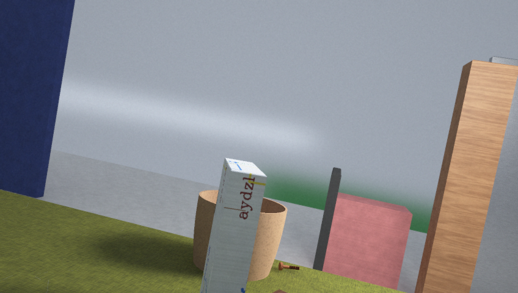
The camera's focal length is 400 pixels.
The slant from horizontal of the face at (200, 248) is 83 deg.
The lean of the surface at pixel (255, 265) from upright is 8 deg.
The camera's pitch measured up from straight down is 87 deg.
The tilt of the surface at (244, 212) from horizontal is 90 deg.
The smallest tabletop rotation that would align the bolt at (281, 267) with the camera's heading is 78 deg.
